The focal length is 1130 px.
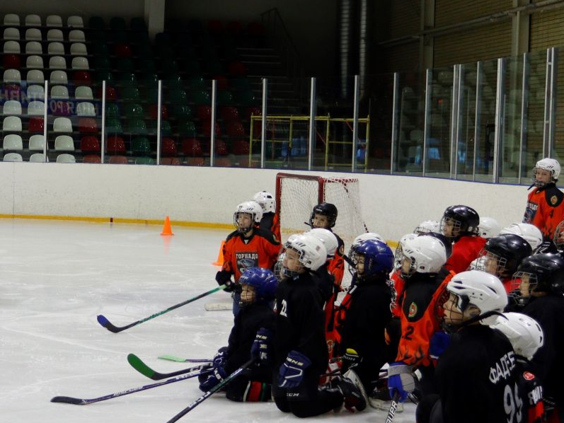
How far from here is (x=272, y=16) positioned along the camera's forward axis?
75.9 ft

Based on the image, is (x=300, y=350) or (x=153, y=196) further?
(x=153, y=196)

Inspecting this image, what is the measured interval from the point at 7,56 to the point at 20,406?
16488 millimetres

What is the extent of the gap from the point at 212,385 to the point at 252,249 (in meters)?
1.85

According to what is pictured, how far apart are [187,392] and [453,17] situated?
572 inches

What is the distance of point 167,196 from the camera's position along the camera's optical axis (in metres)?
17.4

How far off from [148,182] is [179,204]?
0.59 m

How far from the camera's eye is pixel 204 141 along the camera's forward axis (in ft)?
57.0

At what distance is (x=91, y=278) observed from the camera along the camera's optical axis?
1022cm

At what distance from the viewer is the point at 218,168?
17.3m

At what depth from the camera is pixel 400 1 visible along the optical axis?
21.7 metres

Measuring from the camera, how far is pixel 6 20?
22098 mm

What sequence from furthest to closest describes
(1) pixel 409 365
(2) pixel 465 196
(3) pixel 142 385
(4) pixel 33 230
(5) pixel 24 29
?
(5) pixel 24 29
(4) pixel 33 230
(2) pixel 465 196
(3) pixel 142 385
(1) pixel 409 365

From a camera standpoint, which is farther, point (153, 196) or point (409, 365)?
point (153, 196)

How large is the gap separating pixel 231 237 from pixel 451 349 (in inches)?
148

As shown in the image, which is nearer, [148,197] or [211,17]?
[148,197]

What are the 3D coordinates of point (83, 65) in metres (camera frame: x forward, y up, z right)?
(20.82, 2.67, -3.64)

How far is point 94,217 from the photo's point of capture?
17.4 metres

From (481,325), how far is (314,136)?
1276 cm

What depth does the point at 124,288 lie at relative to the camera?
9565mm

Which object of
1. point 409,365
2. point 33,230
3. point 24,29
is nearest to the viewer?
point 409,365

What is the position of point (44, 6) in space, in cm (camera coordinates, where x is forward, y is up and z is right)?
(2304, 416, -482)

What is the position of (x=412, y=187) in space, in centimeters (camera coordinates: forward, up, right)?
(1414, 30, 162)
